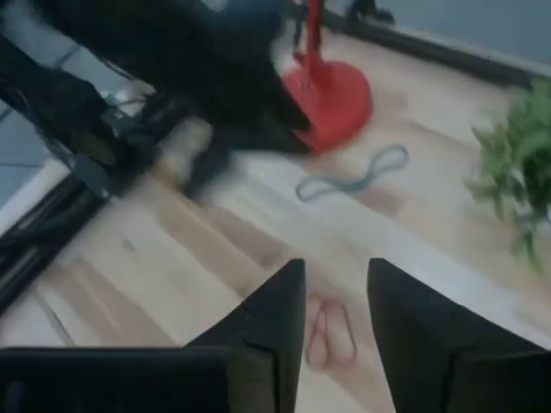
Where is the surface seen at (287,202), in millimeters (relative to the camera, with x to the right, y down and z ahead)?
(16, -5, 478)

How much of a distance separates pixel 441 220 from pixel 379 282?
0.347 m

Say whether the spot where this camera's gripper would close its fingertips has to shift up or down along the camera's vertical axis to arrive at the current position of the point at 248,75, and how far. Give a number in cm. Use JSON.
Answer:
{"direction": "up", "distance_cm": 11.0}

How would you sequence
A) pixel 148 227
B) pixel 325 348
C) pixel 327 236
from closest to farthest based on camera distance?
pixel 325 348 → pixel 327 236 → pixel 148 227

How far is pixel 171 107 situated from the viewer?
0.618 m

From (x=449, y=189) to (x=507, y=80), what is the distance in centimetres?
16.4

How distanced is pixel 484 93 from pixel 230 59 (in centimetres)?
35.8

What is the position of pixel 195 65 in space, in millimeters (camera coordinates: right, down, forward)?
(-51, -91, 246)

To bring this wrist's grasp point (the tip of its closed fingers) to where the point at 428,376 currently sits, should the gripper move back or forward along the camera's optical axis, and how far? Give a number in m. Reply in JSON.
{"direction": "back", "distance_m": 0.043}

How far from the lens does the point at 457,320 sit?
66 mm

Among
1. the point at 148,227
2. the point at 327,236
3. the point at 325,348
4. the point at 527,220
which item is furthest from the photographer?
the point at 148,227

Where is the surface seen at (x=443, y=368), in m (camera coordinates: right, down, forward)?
(0.028, 0.027, 0.060)

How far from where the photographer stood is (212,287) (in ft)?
1.509

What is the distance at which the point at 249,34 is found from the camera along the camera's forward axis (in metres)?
0.244

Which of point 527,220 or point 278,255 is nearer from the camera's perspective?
point 527,220

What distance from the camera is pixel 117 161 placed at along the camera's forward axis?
572 mm

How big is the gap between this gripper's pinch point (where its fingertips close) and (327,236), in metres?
0.333

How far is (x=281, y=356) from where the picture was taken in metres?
0.062

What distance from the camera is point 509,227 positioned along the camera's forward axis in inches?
14.63

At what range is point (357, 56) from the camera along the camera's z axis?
0.549 meters

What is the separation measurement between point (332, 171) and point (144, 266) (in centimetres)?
28.0

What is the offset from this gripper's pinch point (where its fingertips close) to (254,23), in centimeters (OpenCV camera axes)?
(-3.2, -13.6, 13.0)

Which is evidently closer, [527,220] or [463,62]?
[527,220]

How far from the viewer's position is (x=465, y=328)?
0.207 ft

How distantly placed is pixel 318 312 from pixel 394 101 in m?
0.295

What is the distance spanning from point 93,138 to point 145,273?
20.1cm

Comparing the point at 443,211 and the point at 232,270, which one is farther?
the point at 232,270
